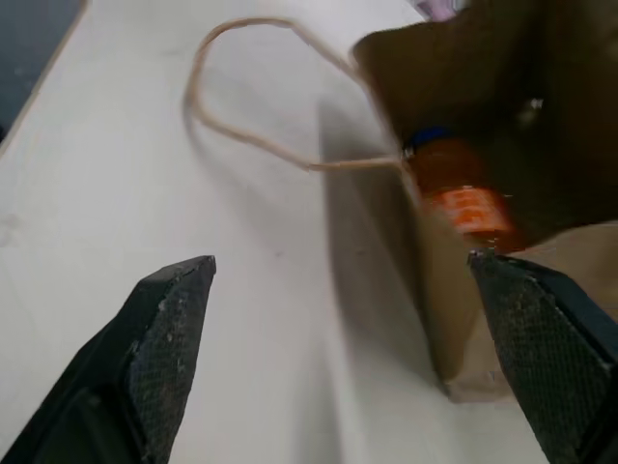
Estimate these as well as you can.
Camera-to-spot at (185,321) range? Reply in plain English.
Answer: The distance from the camera to the spot at (185,321) is 8.0 centimetres.
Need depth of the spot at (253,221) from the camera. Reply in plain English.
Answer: By my estimate, the spot at (253,221) is 19.4 centimetres from the camera.
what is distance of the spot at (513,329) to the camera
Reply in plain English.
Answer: Along the camera's viewing axis, the spot at (513,329) is 8.0 centimetres out.
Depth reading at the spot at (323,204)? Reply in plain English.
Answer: The distance from the camera to the spot at (323,204) is 22.0 centimetres.
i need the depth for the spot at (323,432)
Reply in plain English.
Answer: From the lens, the spot at (323,432) is about 14.8 centimetres away.
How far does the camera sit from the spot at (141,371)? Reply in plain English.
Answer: From the lens, the spot at (141,371) is about 6.0 centimetres away.
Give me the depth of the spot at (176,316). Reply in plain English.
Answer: Along the camera's viewing axis, the spot at (176,316) is 7.4 centimetres out.
